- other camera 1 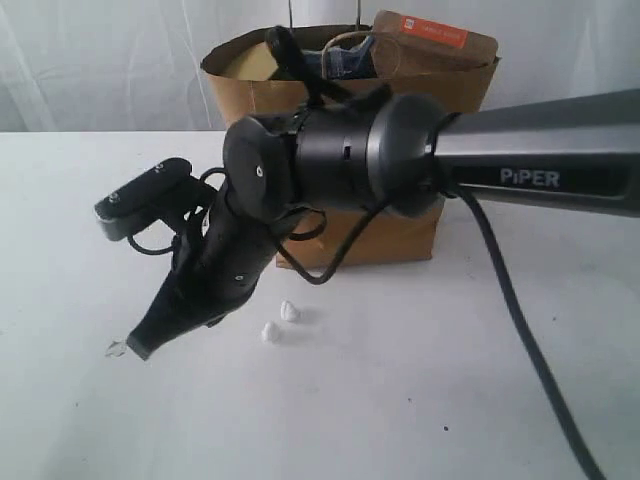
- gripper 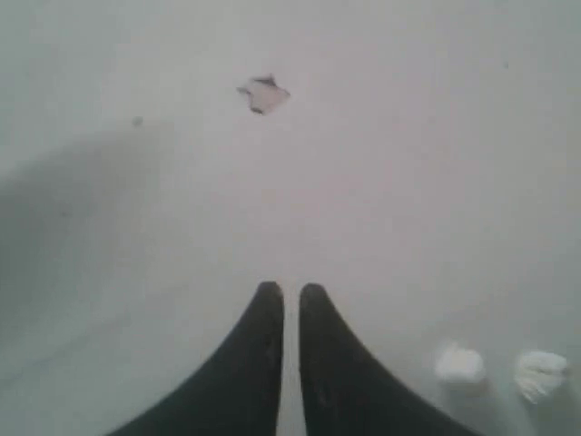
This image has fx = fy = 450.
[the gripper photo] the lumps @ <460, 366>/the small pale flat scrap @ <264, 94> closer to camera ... lumps
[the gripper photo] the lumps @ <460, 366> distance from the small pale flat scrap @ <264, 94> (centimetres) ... 16.4
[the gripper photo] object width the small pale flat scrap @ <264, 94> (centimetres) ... 1.9
